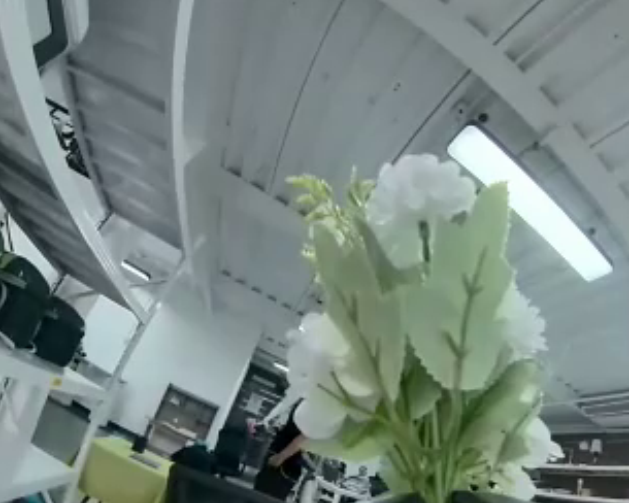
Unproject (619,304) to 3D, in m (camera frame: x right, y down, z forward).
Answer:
(2.397, 0.268, 1.684)

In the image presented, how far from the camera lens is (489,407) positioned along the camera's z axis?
8.3 centimetres

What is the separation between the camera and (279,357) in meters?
4.97

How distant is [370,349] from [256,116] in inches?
98.03

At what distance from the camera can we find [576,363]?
2.46 metres

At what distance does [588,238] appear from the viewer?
4.073ft

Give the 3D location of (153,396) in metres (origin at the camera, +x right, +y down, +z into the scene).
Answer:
(-2.463, 1.906, 4.316)

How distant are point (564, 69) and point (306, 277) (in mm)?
3091

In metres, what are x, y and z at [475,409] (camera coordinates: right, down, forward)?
(0.052, 0.053, 0.085)

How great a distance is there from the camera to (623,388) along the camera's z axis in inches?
89.68

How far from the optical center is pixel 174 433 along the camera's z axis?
4144 mm

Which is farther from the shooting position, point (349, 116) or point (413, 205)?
point (349, 116)

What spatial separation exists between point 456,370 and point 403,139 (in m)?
2.02

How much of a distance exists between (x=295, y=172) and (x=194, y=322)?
3265mm

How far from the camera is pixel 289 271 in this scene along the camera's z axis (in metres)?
3.77

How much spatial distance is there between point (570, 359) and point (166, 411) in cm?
549.0

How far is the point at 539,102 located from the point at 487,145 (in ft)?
1.20

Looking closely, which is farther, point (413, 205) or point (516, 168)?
point (516, 168)

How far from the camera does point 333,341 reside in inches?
4.33

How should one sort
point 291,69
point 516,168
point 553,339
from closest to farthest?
point 516,168, point 291,69, point 553,339

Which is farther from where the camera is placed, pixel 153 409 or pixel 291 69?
pixel 153 409

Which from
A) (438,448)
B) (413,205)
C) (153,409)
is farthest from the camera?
(153,409)

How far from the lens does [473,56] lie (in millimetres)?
1233
